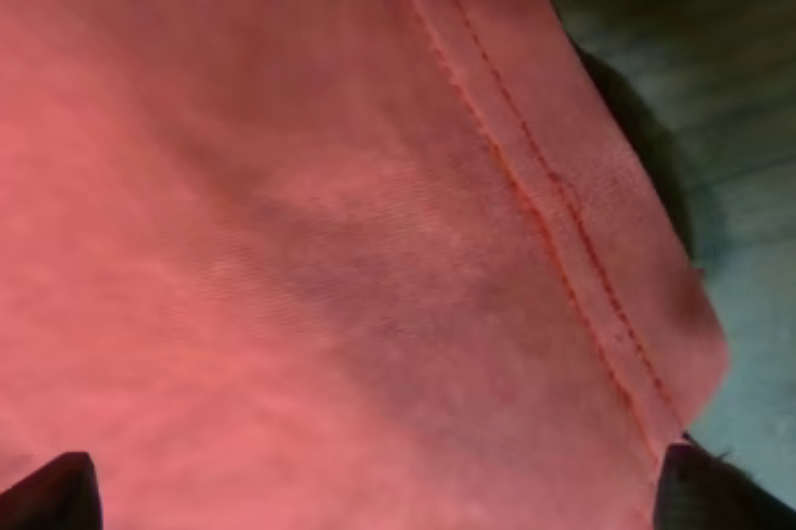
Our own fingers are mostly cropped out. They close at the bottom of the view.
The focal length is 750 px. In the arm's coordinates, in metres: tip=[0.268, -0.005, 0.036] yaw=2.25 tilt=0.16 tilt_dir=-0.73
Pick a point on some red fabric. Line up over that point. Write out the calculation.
Red fabric: at (145, 182)
Where the gripper would land: (413, 318)
Error right in the picture ≈ -0.051 m
Error up in the picture ≈ 0.022 m
Picture right, in the arm's axes = (cos(yaw), sin(yaw)) = (cos(2.25), sin(2.25)) = (-0.628, 0.778)
Picture up, in the arm's axes = (-sin(yaw), cos(yaw)) = (-0.778, -0.628)
Move = error right × picture right + error up × picture up = -0.051 × (-0.628, 0.778) + 0.022 × (-0.778, -0.628) = (0.015, -0.053) m
New position = tip + move = (0.268, -0.005) + (0.015, -0.053) = (0.283, -0.058) m
Distance to move = √(0.015² + (-0.053)²) = 0.055 m
Lined up already (within 0.02 m)? 0.055 ≥ 0.02, so no
